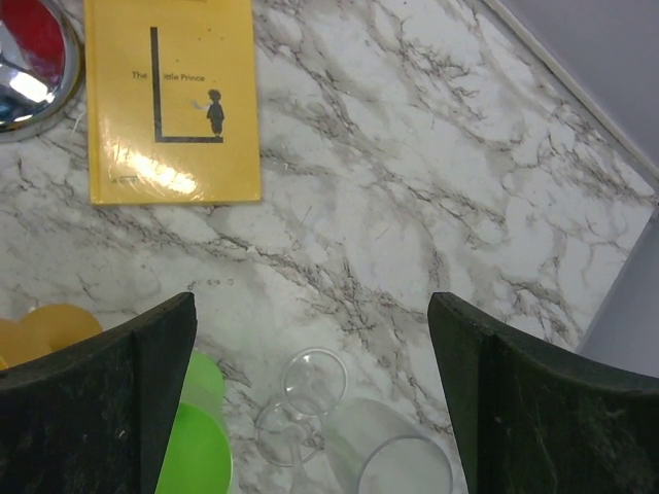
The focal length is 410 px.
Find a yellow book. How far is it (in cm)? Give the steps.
Position in the image: (172, 77)
Endpoints: (88, 103), (255, 98)
Apparent size = √((255 - 88)² + (103 - 98)²) = 167 px
Real size ≈ 14.7 cm
Distance = focal length × real size / apparent size = 410 × 14.7 / 167 = 36.1 cm
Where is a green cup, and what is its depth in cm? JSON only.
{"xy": [198, 465], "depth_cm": 22.4}
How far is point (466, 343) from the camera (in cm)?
11.0
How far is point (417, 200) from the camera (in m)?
0.444
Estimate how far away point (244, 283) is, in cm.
39.2
